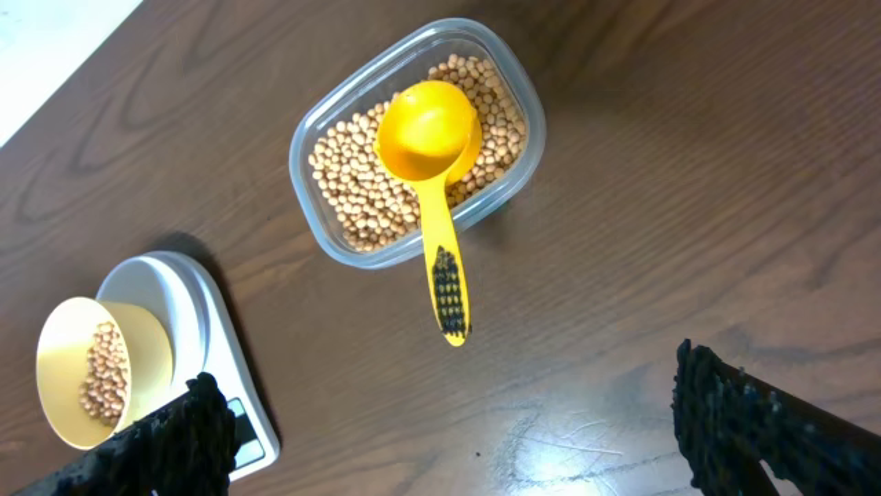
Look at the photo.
need to line up on the yellow scoop seen at <430, 137>, how much each way
left: 0.5 centimetres, then up: 1.6 centimetres
In this image, is the scale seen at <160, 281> less than 28 centimetres from the tips of the fingers? Yes or no?
no
Robot, how far forward along the approach axis is the yellow scoop seen at <430, 137> from your fingertips?
21.5 centimetres
Relative to the gripper, how far over to the left or right is the yellow bowl seen at <75, 318>?
left: 31.0 centimetres
how far in front of the tool tip is the yellow bowl seen at <75, 318>, along the approach
24.3 centimetres
